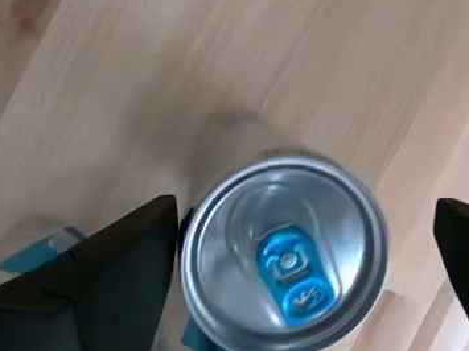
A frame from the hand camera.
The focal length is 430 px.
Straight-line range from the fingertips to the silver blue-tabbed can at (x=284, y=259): 1.5 centimetres.
